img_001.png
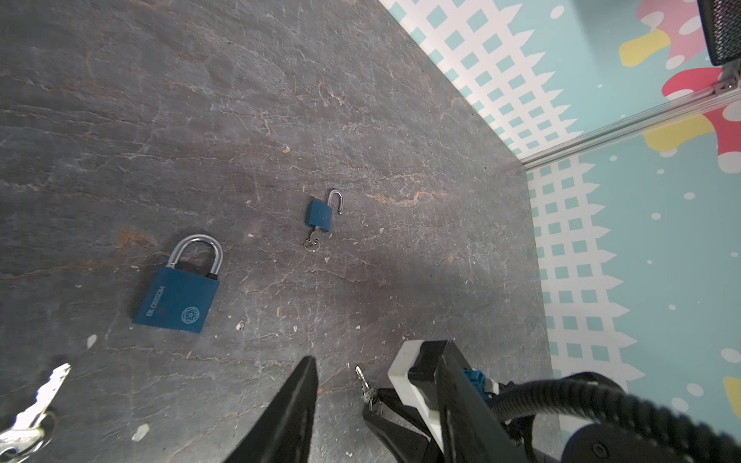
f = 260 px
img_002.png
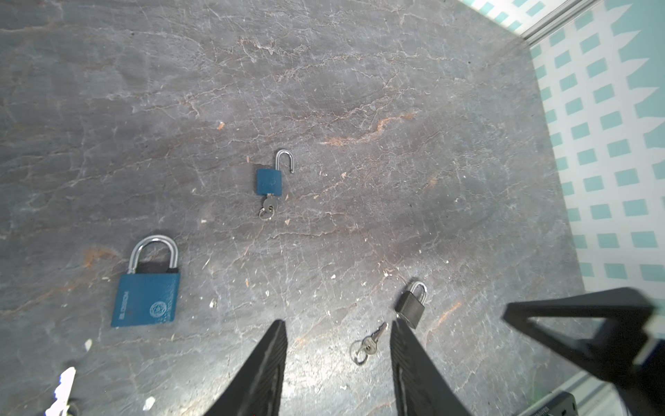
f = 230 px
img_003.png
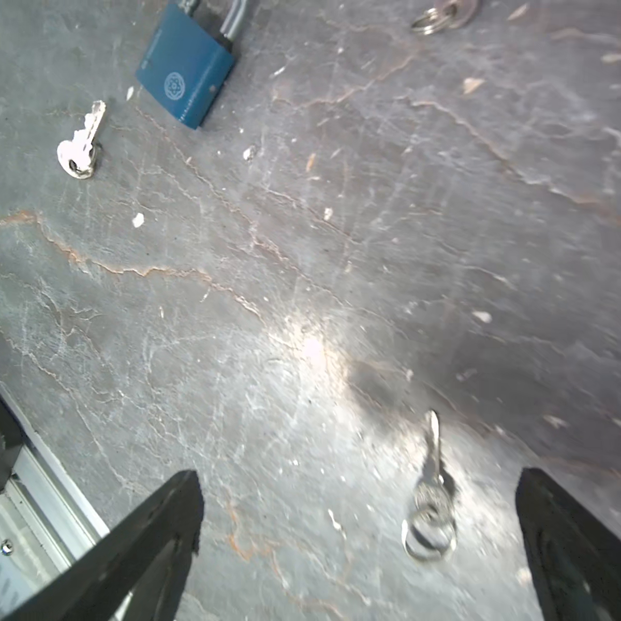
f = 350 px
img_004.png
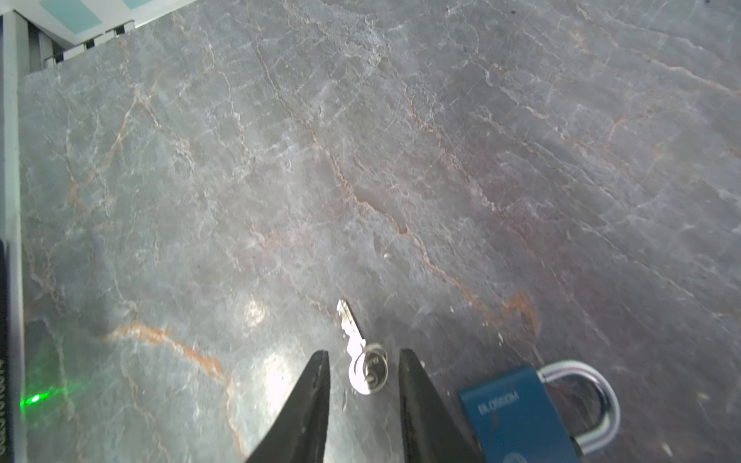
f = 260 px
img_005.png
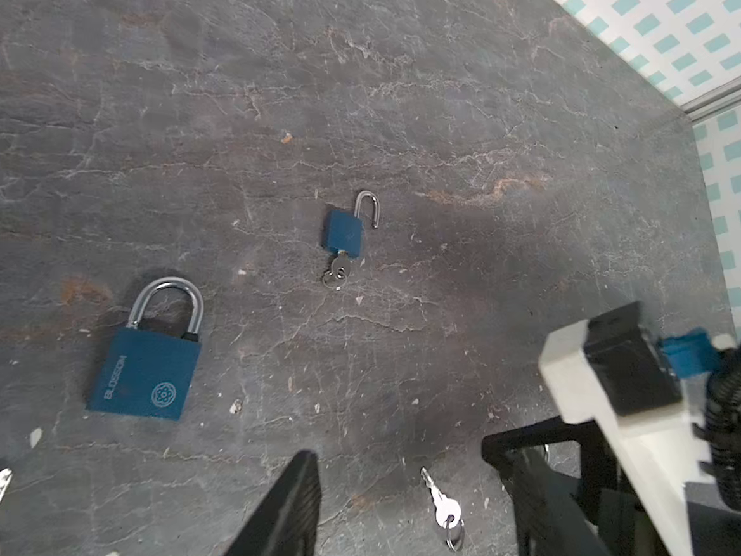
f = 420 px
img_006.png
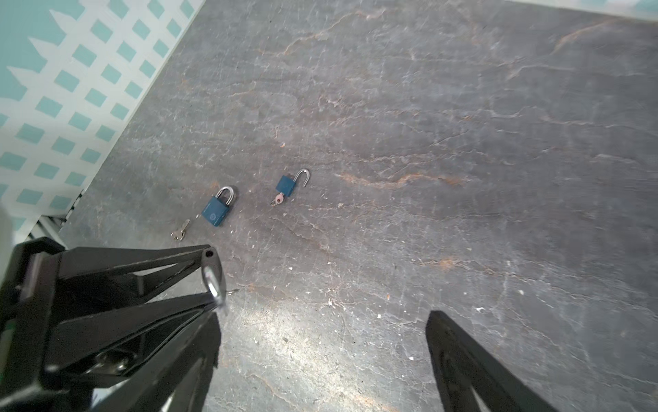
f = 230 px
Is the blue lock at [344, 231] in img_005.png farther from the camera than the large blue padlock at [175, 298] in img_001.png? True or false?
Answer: True.
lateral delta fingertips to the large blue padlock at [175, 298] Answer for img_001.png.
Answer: Left by 130 mm.
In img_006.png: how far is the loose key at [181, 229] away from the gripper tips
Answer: 398 mm.
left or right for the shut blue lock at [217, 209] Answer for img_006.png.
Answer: Left.
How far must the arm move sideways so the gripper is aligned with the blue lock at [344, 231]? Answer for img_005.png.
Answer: Left by 42 mm.
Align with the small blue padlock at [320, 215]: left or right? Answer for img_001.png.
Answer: Left.
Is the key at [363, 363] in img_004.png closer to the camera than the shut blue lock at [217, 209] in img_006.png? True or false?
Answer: True.
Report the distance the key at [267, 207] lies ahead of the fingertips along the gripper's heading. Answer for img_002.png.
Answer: 147 mm.
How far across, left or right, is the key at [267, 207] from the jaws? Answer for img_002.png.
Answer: Left by 67 mm.
